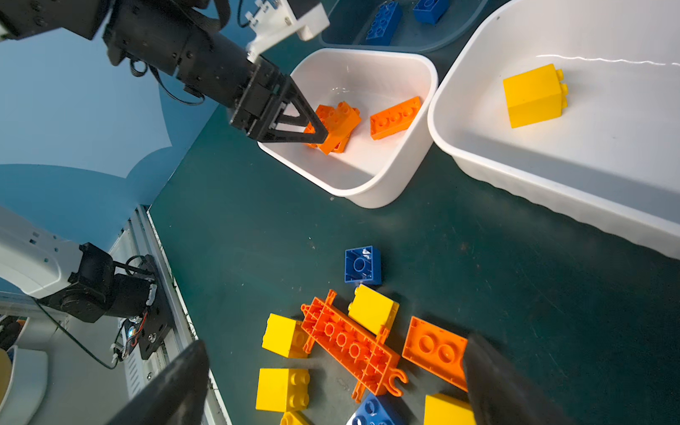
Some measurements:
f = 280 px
**What distance separates the point at column 522, row 3 from the point at column 484, row 56?
[A] 4.7 cm
[B] 8.7 cm
[C] 16.2 cm
[D] 2.5 cm**
A

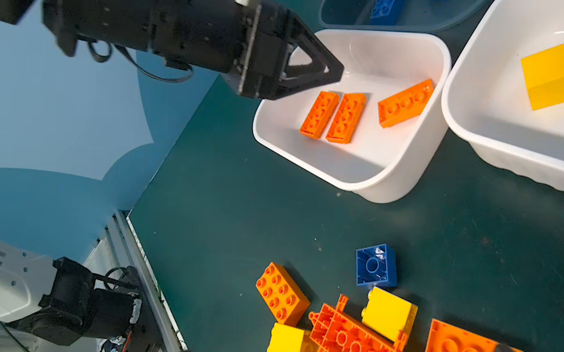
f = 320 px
**What distance separates the point at column 118, row 209 from the point at column 291, row 123?
[A] 83.2 cm
[B] 53.5 cm**
B

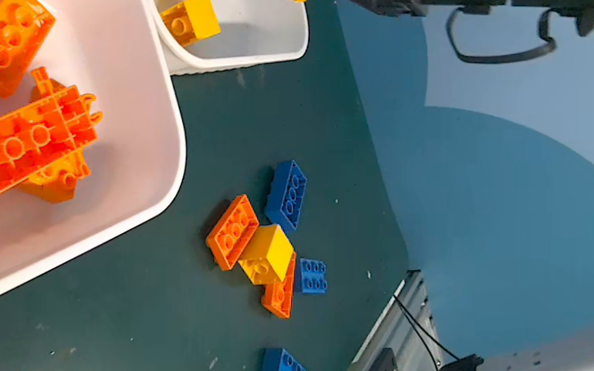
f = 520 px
**What distance separates the point at column 333, row 28 from the point at column 327, row 76?
[A] 9.3 cm
[B] 40.5 cm
[C] 15.1 cm
[D] 24.8 cm**
A

